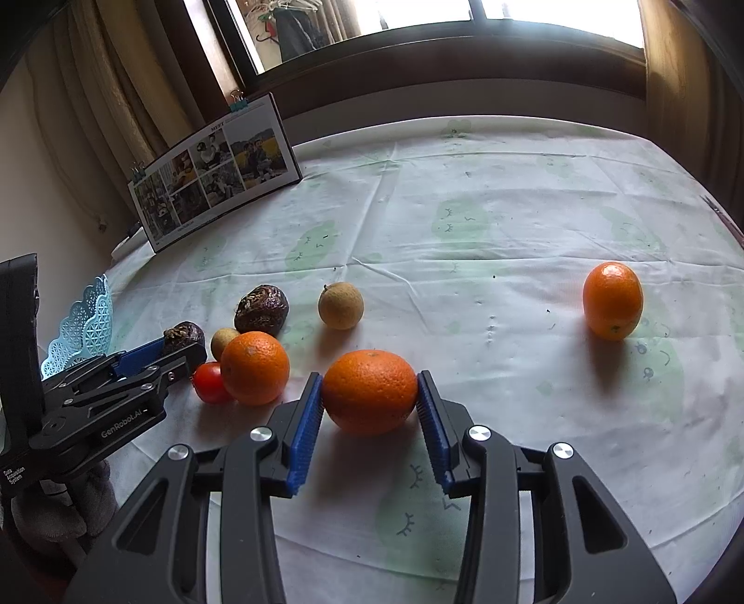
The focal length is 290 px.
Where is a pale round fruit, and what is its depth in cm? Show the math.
Location: (341, 305)
Endpoints: (341, 281), (341, 330)
Apparent span = 330 - 281 = 49 px
Physical span ≈ 2.7 cm
Depth = focal length × physical span / apparent span = 290 × 2.7 / 49 = 16.0 cm
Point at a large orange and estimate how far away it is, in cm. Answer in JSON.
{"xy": [370, 395], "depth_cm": 10.2}
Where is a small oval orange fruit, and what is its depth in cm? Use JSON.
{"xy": [613, 300], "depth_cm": 9.8}
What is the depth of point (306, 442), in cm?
8.3
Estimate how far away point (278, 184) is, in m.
0.36
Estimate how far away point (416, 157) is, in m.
0.31
